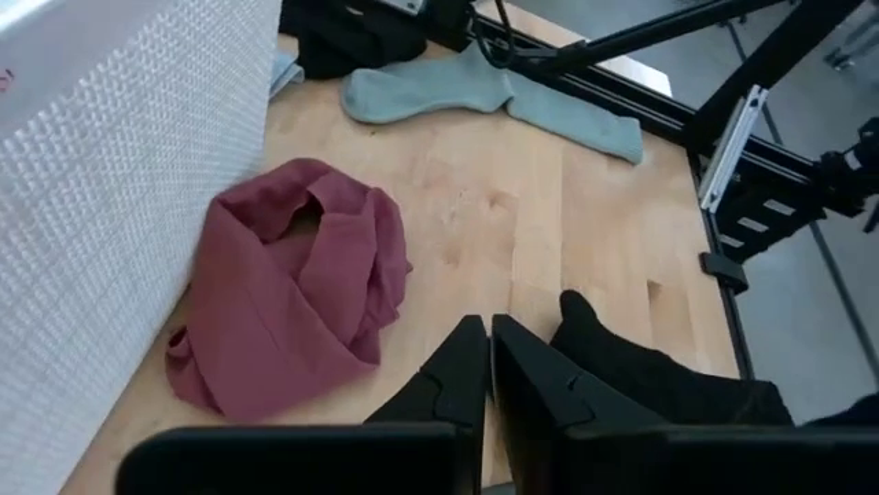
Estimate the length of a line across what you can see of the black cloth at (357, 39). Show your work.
Physical span ≈ 14.1 cm
Endpoints: (298, 39), (425, 39)
Span in the image = 425 - 298 = 127 px
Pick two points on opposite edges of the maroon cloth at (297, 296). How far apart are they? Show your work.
Physical span ≈ 12.3 cm
Endpoints: (194, 266), (388, 323)
Span in the image = √((388 - 194)² + (323 - 266)²) = 202 px
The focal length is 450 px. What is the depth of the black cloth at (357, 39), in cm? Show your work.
Distance = focal length × physical span / span in the image = 450 × 14.1 / 127 = 50.0 cm
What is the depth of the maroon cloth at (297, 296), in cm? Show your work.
Distance = focal length × physical span / span in the image = 450 × 12.3 / 202 = 27.4 cm
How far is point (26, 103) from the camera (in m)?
0.11
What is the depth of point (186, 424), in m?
0.25
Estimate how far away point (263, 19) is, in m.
0.23
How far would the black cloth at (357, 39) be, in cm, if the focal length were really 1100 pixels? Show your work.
Distance = focal length × physical span / span in the image = 1100 × 14.1 / 127 = 122.1 cm
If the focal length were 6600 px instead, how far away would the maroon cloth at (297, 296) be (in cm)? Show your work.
Distance = focal length × physical span / span in the image = 6600 × 12.3 / 202 = 401.9 cm
